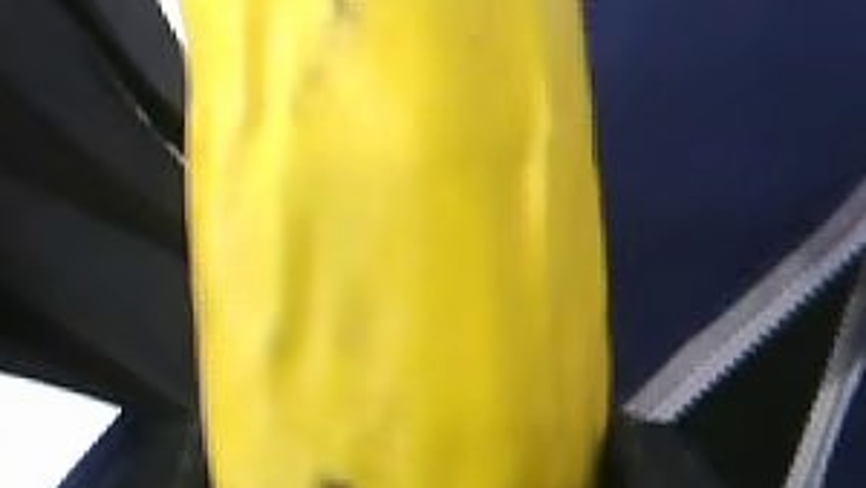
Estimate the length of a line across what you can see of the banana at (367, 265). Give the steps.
True span ≈ 3.2 cm
Edge pixels: (190, 269), (603, 261)
Apparent span = √((603 − 190)² + (269 − 261)²) = 413 px
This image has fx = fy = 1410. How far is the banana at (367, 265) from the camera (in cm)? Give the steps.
Distance = focal length × true span / apparent span = 1410 × 3.2 / 413 = 10.9 cm
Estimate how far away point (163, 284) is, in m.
0.19
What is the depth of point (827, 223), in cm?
17.8
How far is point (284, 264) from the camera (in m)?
0.10
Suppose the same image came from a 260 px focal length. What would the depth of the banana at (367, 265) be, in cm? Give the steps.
Distance = focal length × true span / apparent span = 260 × 3.2 / 413 = 2.0 cm
